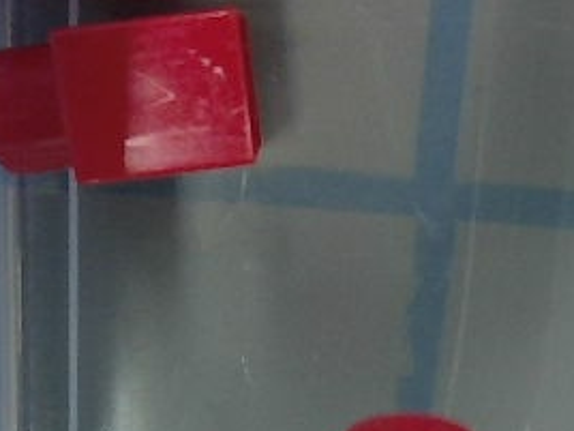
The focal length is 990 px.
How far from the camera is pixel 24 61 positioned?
0.21 meters

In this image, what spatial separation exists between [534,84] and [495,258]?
0.04 meters

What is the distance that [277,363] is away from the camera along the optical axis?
0.25 m

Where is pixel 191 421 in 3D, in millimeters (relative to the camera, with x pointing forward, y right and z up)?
(254, -25, -53)

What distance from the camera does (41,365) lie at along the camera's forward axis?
0.25 m

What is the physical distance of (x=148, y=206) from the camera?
0.803ft

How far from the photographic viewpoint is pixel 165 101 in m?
0.21

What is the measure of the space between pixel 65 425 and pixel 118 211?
0.190 ft

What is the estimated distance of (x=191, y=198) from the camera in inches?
9.64

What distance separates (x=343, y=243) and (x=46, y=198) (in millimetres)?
73

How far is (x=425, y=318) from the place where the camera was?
9.89 inches

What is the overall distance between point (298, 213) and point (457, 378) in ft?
0.20

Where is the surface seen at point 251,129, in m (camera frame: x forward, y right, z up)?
(0.213, -0.007, 0.018)

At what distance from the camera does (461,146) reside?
244 millimetres

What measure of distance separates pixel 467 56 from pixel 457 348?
0.240 feet

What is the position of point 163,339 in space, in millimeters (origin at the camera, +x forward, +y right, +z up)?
(251, -31, -32)

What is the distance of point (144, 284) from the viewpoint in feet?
0.81

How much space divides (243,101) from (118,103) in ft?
0.08
